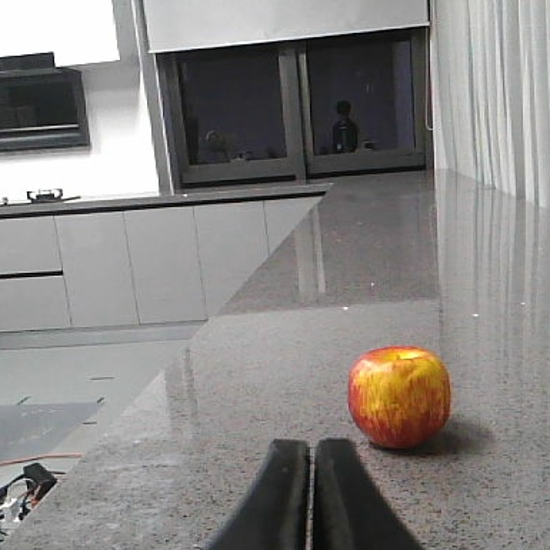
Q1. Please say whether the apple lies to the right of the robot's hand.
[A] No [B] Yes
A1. [B] Yes

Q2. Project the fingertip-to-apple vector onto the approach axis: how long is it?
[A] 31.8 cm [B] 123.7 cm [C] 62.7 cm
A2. [A] 31.8 cm

